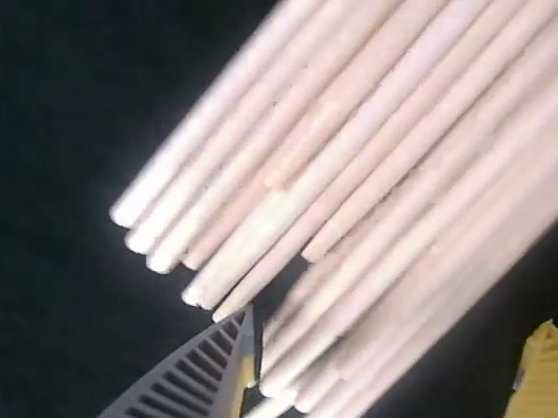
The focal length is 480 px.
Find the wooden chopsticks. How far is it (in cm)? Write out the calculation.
Position in the image: (410, 191)
Endpoints: (256, 31), (496, 281)
Apparent span = sqrt((496 - 256)^2 + (281 - 31)^2) = 347 px
Real span: about 7.5 cm
Depth = focal length * real span / apparent span = 480 * 7.5 / 347 = 10.4 cm
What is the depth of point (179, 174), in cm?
10.8
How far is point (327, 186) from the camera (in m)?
0.11
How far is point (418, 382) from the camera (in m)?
0.13
